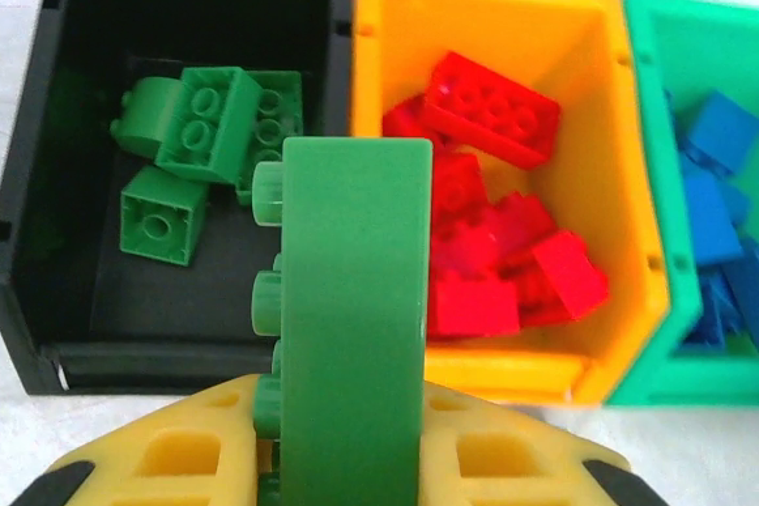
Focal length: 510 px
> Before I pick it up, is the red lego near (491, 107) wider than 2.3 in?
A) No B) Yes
A)
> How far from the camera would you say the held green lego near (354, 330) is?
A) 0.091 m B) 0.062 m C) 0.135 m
B)
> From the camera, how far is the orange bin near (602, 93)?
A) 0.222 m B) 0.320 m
A)
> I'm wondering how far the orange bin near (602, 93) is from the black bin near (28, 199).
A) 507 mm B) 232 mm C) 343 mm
B)
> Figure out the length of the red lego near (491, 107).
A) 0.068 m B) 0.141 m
A)
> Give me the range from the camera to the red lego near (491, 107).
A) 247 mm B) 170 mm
A)
